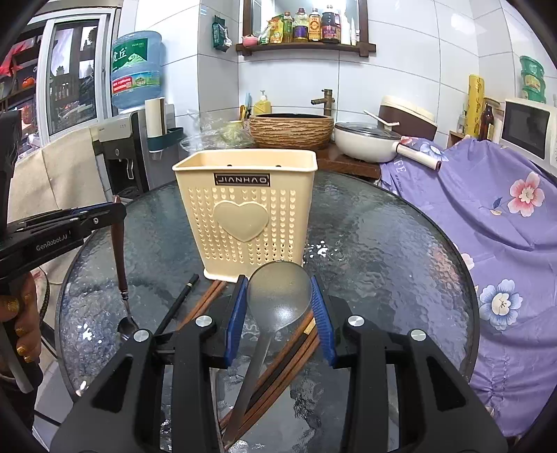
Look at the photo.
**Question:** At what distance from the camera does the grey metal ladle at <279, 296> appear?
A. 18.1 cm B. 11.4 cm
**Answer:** B.

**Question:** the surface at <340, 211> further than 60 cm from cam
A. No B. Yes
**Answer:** A.

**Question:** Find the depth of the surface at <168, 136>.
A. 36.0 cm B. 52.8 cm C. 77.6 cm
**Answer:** C.

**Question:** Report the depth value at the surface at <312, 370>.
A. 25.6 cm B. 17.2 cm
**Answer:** B.

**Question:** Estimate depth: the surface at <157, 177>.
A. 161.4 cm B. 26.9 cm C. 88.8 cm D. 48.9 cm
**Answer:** C.

